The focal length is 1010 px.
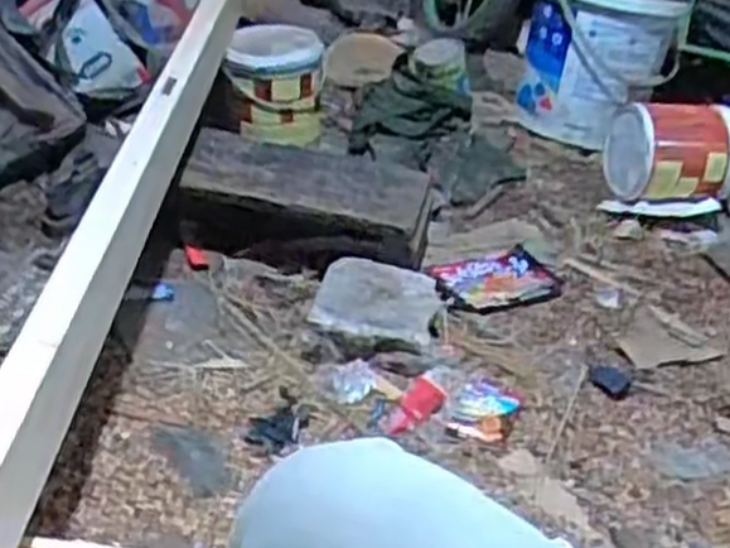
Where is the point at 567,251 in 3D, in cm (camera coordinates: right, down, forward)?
(35.6, -3.9, 177.2)

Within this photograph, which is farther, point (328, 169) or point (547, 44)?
point (547, 44)

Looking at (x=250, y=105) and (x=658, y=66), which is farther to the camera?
(x=658, y=66)

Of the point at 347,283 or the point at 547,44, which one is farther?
the point at 547,44

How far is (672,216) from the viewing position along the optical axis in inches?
74.57

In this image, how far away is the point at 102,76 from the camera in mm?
1780

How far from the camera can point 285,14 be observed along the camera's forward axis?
85.97 inches

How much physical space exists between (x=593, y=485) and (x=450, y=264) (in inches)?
19.91

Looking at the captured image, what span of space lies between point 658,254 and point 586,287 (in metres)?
0.215

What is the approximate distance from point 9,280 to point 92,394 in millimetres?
259

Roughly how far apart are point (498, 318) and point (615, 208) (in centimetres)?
47.9

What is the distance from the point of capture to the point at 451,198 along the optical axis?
6.083ft

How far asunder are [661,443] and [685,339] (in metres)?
0.260

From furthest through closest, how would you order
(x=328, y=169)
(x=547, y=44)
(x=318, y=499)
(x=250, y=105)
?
(x=547, y=44) > (x=250, y=105) > (x=328, y=169) > (x=318, y=499)

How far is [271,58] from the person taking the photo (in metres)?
1.791

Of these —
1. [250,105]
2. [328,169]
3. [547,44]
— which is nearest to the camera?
[328,169]

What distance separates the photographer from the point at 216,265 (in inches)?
62.00

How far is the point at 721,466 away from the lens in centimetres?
133.7

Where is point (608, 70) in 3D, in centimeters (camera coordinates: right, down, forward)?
(50.6, -42.3, 210.1)

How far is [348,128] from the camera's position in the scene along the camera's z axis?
1.931 m

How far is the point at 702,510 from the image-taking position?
1262 mm

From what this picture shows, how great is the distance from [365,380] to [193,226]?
0.394m

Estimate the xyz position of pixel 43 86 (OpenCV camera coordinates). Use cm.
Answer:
(-54.9, -32.0, 171.1)
